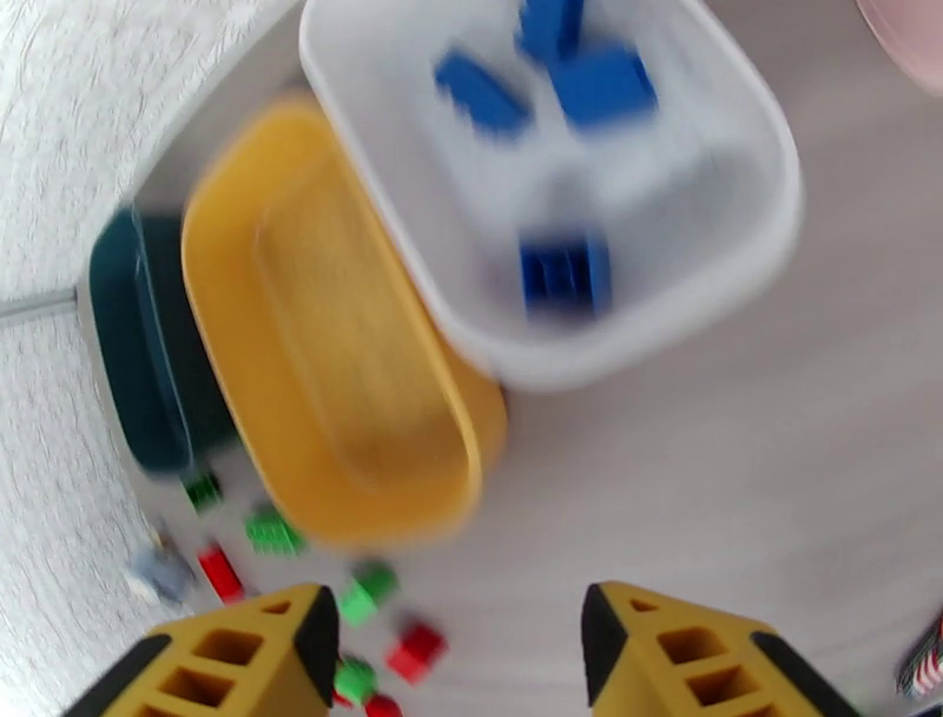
> Toward the blue lego at <489, 103>, how far does the red lego at <420, 648> need to go in each camera direction: left/right, up/down, forward/back? Answer in mm.
46 right / 338 up / 118 back
> Is the white tub at <692, 190> to the right of the red lego at <420, 648> or to the left of it, in the image?
right
> Seen in this image, does the yellow tub at <371, 432> lie left or right of the gripper?
left
> If the white tub at <692, 190> is the reference, is the yellow tub at <371, 432> farther from the camera or closer?
farther
> Taking the yellow tub at <371, 432> as the starting point, is the blue lego at <489, 103> up or down in the frame?
up
> is the yellow tub at <371, 432> down or up from the white tub at <692, 190> in the frame
down
